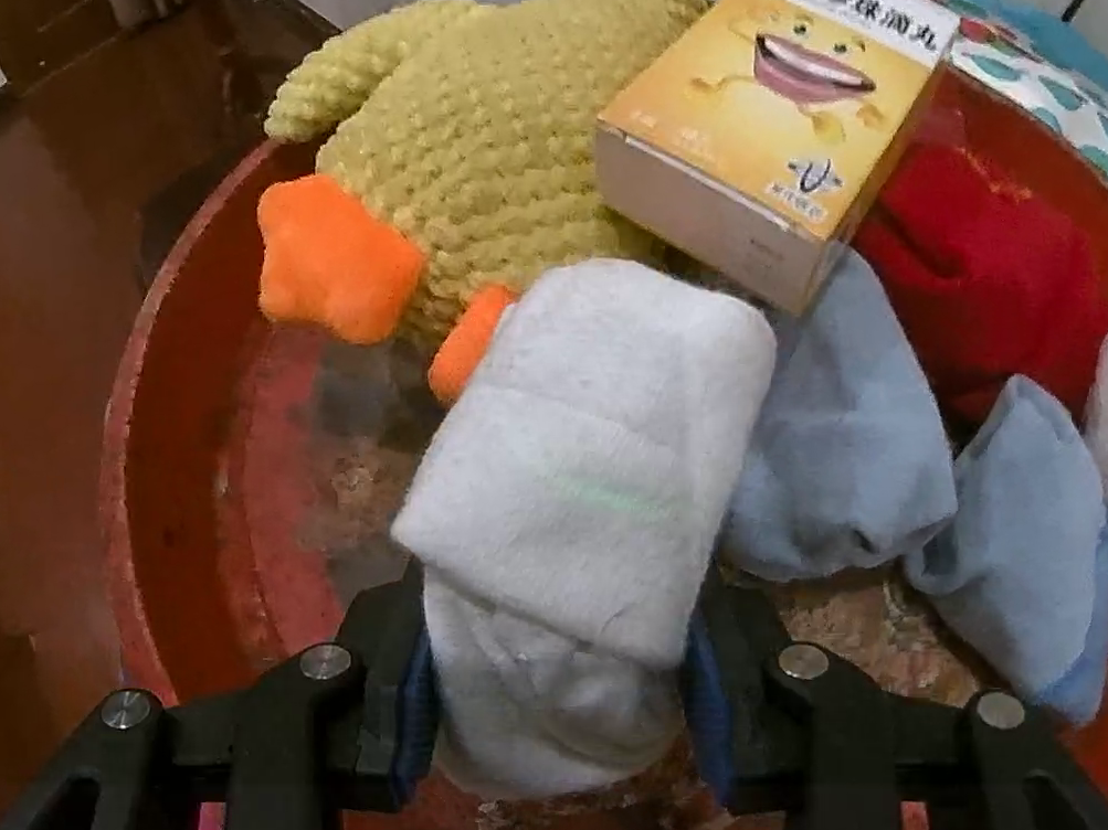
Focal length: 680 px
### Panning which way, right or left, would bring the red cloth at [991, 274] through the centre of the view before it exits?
right

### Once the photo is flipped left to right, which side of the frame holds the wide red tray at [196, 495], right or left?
right

